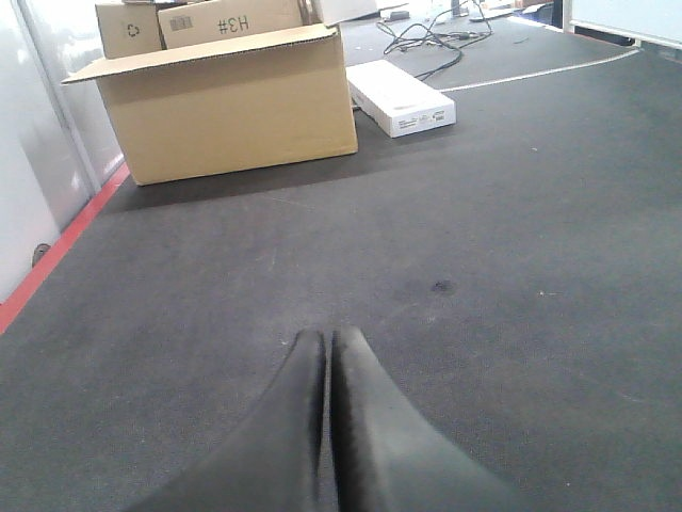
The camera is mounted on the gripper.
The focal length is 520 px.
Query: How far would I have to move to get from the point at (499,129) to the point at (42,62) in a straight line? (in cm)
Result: I'd say 88.9 cm.
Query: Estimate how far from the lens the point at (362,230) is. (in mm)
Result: Depth: 742 mm.
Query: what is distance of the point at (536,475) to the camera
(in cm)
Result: Looks like 37.6 cm.
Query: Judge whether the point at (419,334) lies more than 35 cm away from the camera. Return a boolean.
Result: true
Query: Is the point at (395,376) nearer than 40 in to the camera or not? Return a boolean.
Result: true
